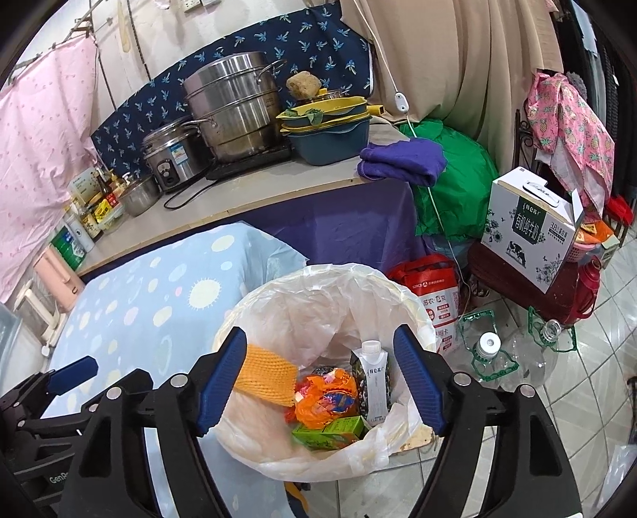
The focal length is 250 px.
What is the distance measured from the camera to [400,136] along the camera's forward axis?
0.649 metres

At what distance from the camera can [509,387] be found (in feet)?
1.768

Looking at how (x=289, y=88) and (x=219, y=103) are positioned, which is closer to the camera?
(x=219, y=103)

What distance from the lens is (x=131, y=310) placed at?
0.396 meters

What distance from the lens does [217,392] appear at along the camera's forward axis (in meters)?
0.079

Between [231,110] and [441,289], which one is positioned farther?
[441,289]

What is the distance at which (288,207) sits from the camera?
0.623 m

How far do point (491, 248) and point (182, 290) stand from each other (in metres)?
0.804

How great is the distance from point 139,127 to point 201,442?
1.292 meters

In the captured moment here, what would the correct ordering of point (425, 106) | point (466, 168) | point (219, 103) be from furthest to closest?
point (425, 106) > point (466, 168) > point (219, 103)

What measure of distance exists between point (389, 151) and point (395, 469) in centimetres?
96.1

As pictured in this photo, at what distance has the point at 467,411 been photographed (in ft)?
0.183

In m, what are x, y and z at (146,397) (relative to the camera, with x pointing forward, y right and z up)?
(0.067, -0.067, -0.050)

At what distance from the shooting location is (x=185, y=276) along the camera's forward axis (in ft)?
1.401

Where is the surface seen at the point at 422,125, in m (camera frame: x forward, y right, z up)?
(0.707, 0.359, 0.498)

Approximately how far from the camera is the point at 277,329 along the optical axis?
0.358 metres

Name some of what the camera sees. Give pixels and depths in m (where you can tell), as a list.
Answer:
- orange foam net (265,375)
- white plastic bag (319,295): 0.337 m
- orange wrapper (325,399): 0.296 m
- red bag (434,295): 0.774 m
- green bag (454,179): 0.571 m
- green box (331,432): 0.278 m

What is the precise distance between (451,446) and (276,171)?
676mm
